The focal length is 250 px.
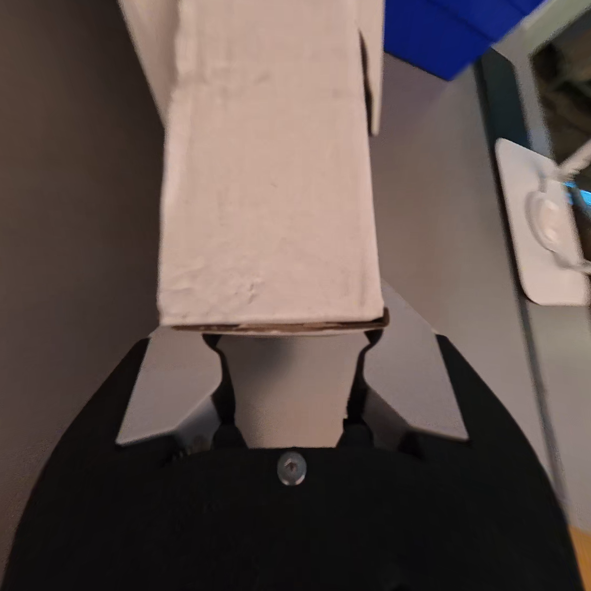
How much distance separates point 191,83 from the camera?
0.067 meters

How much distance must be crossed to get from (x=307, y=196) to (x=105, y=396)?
7.7 centimetres

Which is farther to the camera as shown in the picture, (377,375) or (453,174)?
(453,174)

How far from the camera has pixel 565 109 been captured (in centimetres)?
257.7

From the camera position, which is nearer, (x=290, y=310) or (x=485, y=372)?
(x=290, y=310)

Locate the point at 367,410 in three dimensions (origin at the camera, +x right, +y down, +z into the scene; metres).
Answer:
(0.021, 0.033, 0.071)

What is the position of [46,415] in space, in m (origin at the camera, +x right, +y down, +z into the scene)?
(-0.117, 0.056, 0.116)

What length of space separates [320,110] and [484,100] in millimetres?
429

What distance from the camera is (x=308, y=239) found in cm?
6.0

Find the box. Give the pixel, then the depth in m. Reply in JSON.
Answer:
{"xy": [268, 191], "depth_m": 0.061}

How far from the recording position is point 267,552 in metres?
0.040

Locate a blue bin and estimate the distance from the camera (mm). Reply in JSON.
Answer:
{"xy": [448, 32], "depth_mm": 250}

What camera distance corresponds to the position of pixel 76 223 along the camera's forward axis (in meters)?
0.134

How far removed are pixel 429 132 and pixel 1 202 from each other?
359 mm

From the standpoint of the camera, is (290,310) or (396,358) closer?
(290,310)

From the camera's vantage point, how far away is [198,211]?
0.060 meters

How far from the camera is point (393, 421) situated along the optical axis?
64mm

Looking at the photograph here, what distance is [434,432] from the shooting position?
0.198 ft

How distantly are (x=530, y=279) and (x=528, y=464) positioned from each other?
13.64 inches
